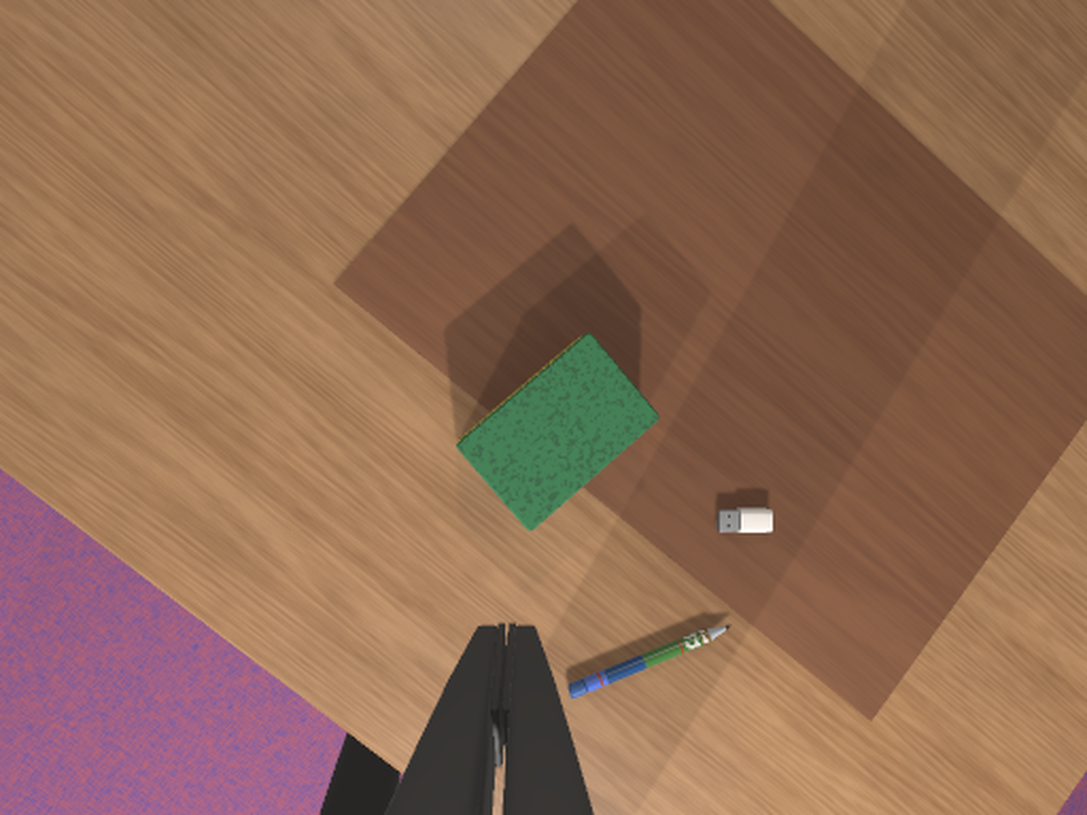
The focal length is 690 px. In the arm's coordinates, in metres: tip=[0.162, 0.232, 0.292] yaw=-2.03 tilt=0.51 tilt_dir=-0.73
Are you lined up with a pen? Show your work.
Pen: at (644, 661)
Going straight down, the gripper lands at: (473, 498)
Gap right in the image ≈ 0.095 m
Gap up in the image ≈ -0.096 m
Image right, in the arm's axes = (cos(yaw), sin(yaw)) = (cos(-2.03), sin(-2.03)) = (-0.443, -0.896)
Image up, in the arm's axes = (-sin(yaw), cos(yaw)) = (0.896, -0.443)
Move = gap right * image right + gap up * image up = 0.095 * (-0.443, -0.896) + (-0.096) * (0.896, -0.443) = (-0.128, -0.043) m
New position = tip + move = (0.162, 0.232) + (-0.128, -0.043) = (0.034, 0.189) m
Distance to move = sqrt((-0.128)^2 + (-0.043)^2) = 0.135 m
Lined up (within 0.02 m)? 0.135 >= 0.02, so no
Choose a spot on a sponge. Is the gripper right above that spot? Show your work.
Sponge: at (557, 431)
Going straight down, the gripper lands at: (473, 498)
Gap right in the image ≈ 0.043 m
Gap up in the image ≈ 0.038 m
Image right, in the arm's axes = (cos(yaw), sin(yaw)) = (cos(-2.03), sin(-2.03)) = (-0.443, -0.896)
Image up, in the arm's axes = (-sin(yaw), cos(yaw)) = (0.896, -0.443)
Move = gap right * image right + gap up * image up = 0.043 * (-0.443, -0.896) + 0.038 * (0.896, -0.443) = (0.015, -0.055) m
New position = tip + move = (0.162, 0.232) + (0.015, -0.055) = (0.177, 0.177) m
Distance to move = sqrt(0.015^2 + (-0.055)^2) = 0.057 m
Lined up (within 0.02 m)? 0.057 >= 0.02, so no
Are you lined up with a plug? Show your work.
Plug: at (746, 521)
Going straight down, the gripper lands at: (473, 498)
Gap right in the image ≈ 0.158 m
Gap up in the image ≈ -0.017 m
Image right, in the arm's axes = (cos(yaw), sin(yaw)) = (cos(-2.03), sin(-2.03)) = (-0.443, -0.896)
Image up, in the arm's axes = (-sin(yaw), cos(yaw)) = (0.896, -0.443)
Move = gap right * image right + gap up * image up = 0.158 * (-0.443, -0.896) + (-0.017) * (0.896, -0.443) = (-0.085, -0.134) m
New position = tip + move = (0.162, 0.232) + (-0.085, -0.134) = (0.077, 0.098) m
Distance to move = sqrt((-0.085)^2 + (-0.134)^2) = 0.159 m
Lined up (within 0.02 m)? 0.159 >= 0.02, so no
